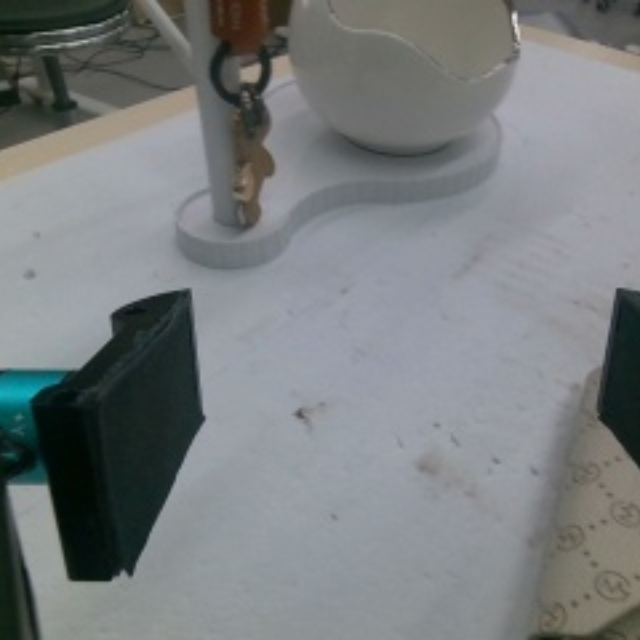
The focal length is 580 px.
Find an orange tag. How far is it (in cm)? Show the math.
Pixel: (233, 28)
Opposite edges: (212, 28), (268, 28)
Size in pixels = 268 - 212 = 56 px
Physical size ~ 2.1 cm
Depth = focal length * physical size / size in pixels = 580 * 2.1 / 56 = 21.8 cm
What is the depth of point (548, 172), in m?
0.380
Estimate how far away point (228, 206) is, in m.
0.280
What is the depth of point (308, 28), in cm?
30.4
